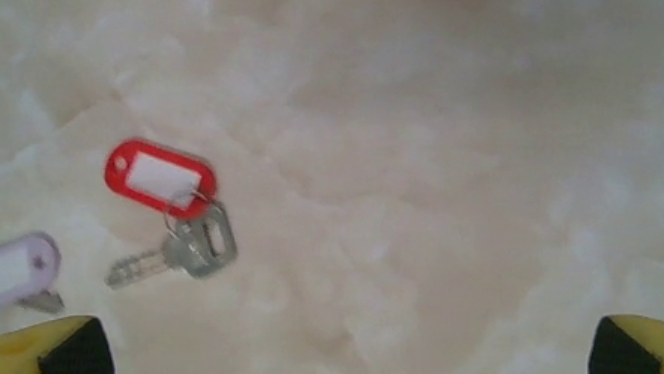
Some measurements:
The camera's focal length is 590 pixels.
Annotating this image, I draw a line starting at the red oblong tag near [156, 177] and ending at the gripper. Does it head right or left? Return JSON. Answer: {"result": "right"}
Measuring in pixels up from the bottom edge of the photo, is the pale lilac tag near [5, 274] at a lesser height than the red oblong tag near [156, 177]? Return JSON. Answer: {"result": "yes"}
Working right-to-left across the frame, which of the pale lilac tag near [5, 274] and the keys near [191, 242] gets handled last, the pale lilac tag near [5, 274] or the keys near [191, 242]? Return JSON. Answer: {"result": "the pale lilac tag"}
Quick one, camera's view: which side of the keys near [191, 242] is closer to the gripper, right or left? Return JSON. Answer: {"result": "right"}
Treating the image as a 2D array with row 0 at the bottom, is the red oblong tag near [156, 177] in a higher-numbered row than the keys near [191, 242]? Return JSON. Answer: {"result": "yes"}
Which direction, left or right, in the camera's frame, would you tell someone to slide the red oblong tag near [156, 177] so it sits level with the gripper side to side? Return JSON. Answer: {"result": "right"}
